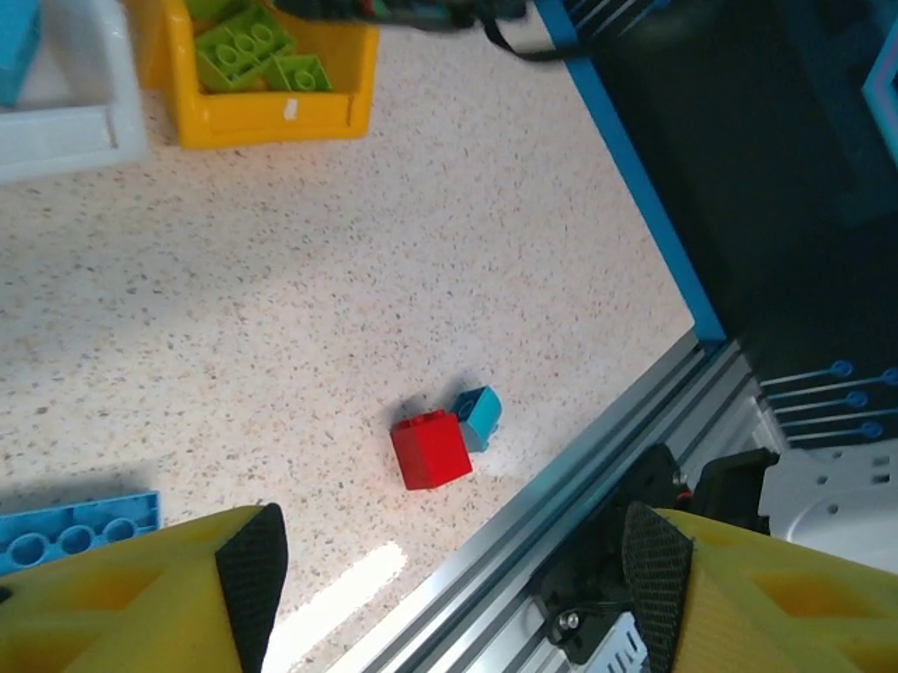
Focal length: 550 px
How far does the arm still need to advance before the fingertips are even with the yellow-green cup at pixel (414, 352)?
not in view
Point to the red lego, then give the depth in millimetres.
(431, 450), 327 mm
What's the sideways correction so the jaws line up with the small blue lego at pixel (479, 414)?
right: 14 mm
